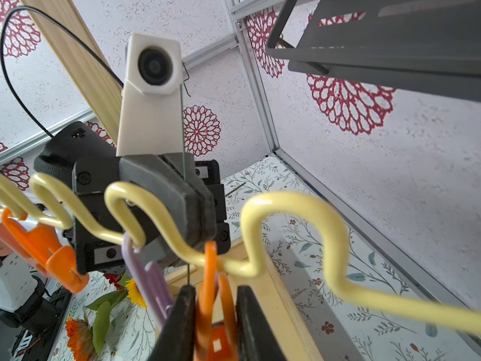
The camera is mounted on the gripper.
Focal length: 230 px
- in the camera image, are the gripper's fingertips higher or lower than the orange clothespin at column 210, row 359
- The gripper's fingertips are higher in the camera image.
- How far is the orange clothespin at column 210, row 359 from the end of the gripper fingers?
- Distance from the claw tips to the orange clothespin at column 210, row 359 is estimated at 0.02 meters.
